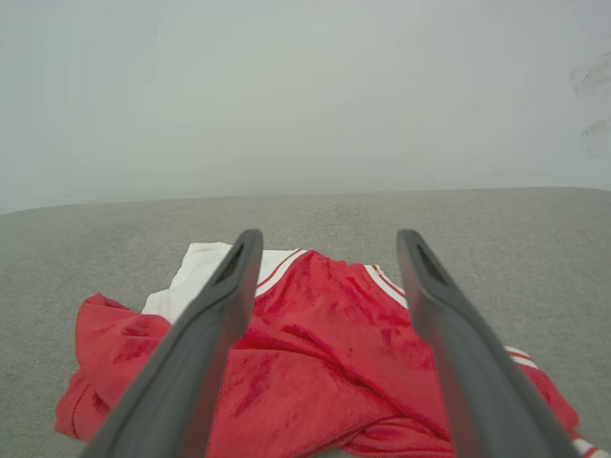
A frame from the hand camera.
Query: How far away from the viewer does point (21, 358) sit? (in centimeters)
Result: approximately 30.8 centimeters
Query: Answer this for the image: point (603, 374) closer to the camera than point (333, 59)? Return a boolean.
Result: true
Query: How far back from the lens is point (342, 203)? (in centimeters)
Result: approximately 47.2 centimeters
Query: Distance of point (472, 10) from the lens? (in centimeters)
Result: approximately 48.7 centimeters
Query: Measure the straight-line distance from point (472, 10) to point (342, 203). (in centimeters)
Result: approximately 36.2 centimeters
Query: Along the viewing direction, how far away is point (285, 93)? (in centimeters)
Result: approximately 60.7 centimeters
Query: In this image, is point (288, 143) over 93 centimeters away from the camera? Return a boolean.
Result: false
